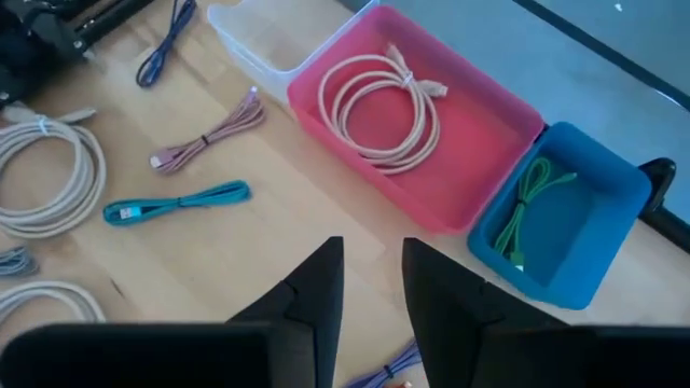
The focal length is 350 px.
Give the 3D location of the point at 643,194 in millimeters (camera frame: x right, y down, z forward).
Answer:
(334, 2, 387)

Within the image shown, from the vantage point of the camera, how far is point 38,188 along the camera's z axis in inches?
16.56

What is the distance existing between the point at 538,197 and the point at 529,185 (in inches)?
0.76

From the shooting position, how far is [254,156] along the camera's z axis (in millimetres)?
446

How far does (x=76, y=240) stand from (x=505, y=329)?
487mm

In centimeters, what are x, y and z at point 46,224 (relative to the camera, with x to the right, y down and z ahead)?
(-35.1, 3.7, 40.8)

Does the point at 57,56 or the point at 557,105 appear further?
the point at 557,105

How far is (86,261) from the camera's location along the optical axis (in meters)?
0.40

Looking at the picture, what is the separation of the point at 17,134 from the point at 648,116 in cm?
204.1

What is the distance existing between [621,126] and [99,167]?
1.83 meters

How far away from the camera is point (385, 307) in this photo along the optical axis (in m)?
0.40

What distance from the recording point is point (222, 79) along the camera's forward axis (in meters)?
0.48

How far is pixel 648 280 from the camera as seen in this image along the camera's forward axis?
0.42m

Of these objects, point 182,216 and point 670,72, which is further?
point 670,72

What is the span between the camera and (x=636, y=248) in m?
0.43

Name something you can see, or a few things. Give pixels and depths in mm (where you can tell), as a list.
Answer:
- green cable (524,203)
- white coil (380,97): 477 mm
- pink cable (207,137)
- pink bin (507,113): 440 mm
- teal bin (624,177): 407 mm
- teal cable (177,203)

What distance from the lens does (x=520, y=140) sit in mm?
450

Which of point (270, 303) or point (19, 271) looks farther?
point (19, 271)
